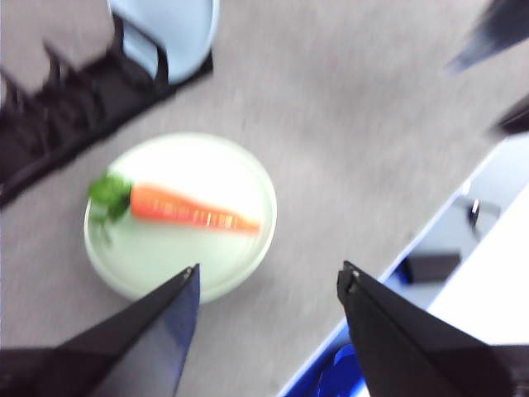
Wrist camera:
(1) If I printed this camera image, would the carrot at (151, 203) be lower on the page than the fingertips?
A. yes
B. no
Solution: B.
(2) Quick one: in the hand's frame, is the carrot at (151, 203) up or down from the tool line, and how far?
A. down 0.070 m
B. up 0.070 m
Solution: A.
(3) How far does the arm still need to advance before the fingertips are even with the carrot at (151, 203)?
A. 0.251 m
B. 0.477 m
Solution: A.
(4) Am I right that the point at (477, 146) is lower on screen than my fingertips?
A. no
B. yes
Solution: A.
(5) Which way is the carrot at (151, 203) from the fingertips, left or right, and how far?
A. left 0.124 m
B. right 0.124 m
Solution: A.
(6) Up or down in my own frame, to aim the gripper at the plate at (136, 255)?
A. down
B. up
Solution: A.
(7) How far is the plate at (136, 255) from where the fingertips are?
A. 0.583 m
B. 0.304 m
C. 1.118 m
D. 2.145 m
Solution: B.
